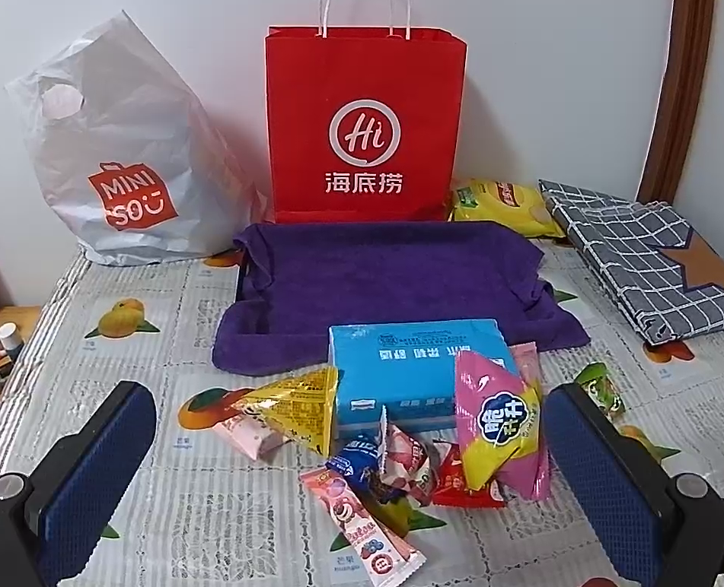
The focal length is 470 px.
[request] Tell me the distance between the surface at (364, 201) and the surface at (393, 306).
[reply] 5.8 inches
[request] Guess how far the surface at (304, 128) is from the lens.
[reply] 20.4 inches
[request] How do the surface at (155, 64) and the surface at (364, 201) compare, which is closer to the camera?
[reply] the surface at (155, 64)
[request] 8.7 inches — is the surface at (393, 306) closer than that to the camera? Reply YES or NO.
[reply] NO
